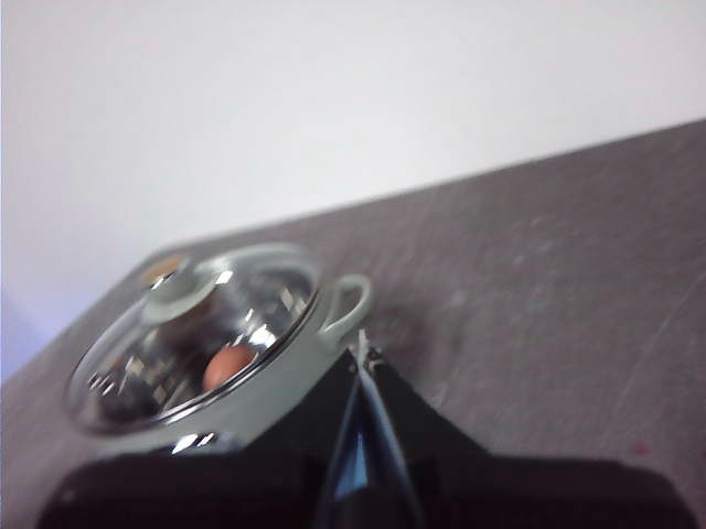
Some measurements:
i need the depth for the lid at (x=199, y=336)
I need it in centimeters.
The camera is 50.2cm from the lid at (x=199, y=336).

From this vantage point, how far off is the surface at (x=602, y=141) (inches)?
Close to 28.0in.

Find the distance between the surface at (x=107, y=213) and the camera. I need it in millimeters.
1087mm or so.

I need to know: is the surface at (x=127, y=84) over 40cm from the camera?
yep

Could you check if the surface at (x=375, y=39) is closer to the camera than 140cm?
yep

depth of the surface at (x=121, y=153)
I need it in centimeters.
It's roughly 98.4cm from the lens.

